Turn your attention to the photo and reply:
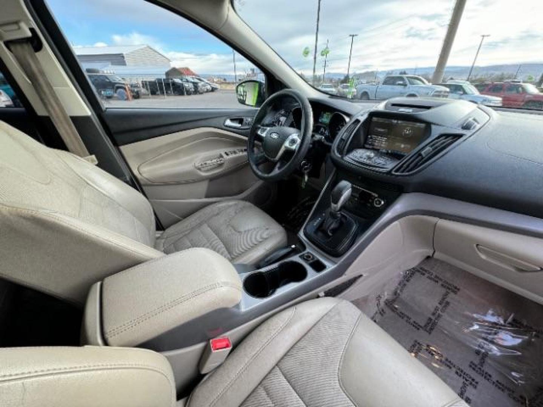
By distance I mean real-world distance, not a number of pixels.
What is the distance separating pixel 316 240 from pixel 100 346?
0.83 metres

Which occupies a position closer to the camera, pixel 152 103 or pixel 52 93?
pixel 52 93

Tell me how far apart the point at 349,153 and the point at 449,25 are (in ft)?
2.67

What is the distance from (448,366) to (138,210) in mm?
1313

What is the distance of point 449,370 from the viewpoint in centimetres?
106

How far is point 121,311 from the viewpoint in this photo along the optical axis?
1.92 ft

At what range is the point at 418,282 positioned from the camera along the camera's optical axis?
4.15ft

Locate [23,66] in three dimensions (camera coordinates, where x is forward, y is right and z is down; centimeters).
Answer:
(126, -111, -61)

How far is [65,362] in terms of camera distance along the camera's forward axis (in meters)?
0.39

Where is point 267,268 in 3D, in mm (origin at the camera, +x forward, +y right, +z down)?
(1018, -13, 232)

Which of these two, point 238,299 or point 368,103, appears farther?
point 368,103

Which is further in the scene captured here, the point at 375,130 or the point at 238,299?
the point at 375,130

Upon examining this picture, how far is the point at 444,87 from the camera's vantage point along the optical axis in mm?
1265

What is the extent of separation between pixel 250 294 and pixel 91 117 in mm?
1254

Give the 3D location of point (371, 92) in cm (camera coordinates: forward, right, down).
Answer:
(157, 55, -62)

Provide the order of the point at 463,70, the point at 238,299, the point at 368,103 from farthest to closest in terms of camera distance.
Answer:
the point at 368,103
the point at 463,70
the point at 238,299

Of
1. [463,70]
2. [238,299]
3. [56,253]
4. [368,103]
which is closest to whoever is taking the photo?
[56,253]

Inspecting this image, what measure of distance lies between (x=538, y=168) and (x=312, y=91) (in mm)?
1202

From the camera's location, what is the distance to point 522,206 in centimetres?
77

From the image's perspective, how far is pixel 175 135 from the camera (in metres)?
1.67

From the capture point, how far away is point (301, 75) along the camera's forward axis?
1679 mm

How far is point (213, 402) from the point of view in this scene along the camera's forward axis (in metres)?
0.66

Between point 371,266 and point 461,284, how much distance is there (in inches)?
16.3
